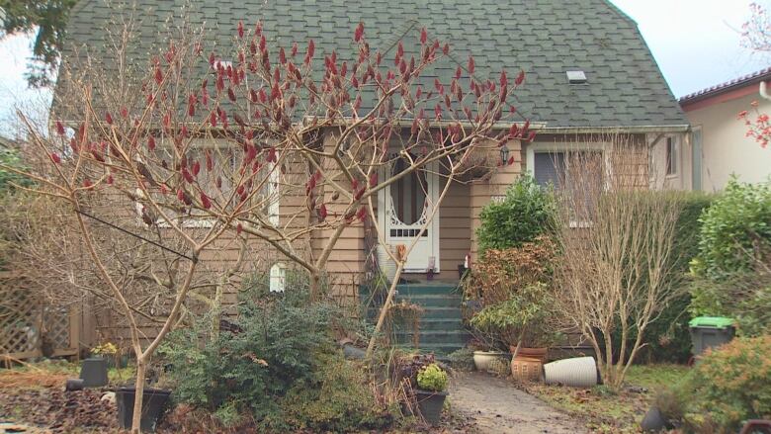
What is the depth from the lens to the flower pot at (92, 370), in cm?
868.8
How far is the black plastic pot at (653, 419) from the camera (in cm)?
757.8
